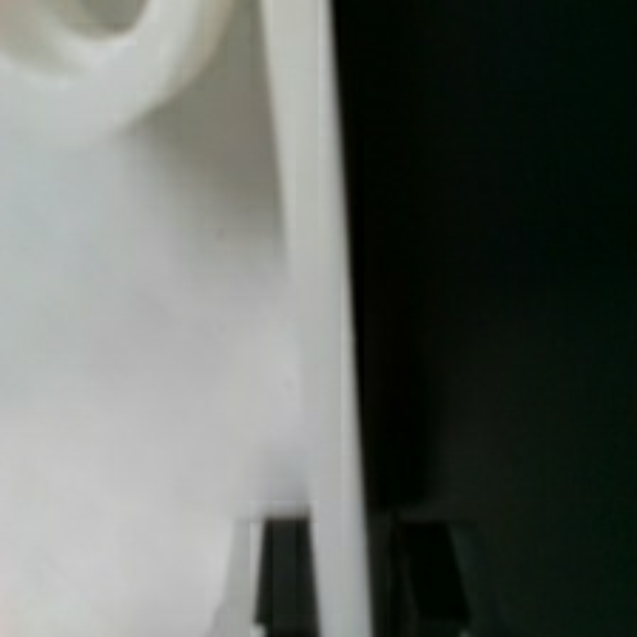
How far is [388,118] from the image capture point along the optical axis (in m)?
0.080

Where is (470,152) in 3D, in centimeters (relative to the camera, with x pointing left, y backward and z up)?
(-2.7, -8.1, 1.6)

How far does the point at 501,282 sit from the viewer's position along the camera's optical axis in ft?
0.284

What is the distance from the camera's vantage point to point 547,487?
96 mm

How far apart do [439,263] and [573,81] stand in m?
0.029

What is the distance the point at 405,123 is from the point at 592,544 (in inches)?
2.69

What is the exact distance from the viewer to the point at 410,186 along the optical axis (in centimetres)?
8.2

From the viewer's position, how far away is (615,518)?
9.8cm

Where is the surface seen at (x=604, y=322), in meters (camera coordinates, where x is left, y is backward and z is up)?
(-0.056, -0.089, -0.001)

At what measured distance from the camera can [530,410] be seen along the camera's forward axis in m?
0.092

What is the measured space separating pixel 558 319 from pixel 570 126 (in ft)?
0.069

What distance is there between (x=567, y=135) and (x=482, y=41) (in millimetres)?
19

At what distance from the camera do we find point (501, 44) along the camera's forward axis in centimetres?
7.8

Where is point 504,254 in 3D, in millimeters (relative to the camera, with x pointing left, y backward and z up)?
(-34, -85, 6)

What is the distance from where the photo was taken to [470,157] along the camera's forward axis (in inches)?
3.21

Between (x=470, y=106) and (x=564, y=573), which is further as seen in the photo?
(x=564, y=573)

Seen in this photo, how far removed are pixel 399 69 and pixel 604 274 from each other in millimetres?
46

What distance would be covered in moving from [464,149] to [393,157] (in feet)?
0.042

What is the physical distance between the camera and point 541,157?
0.082 m
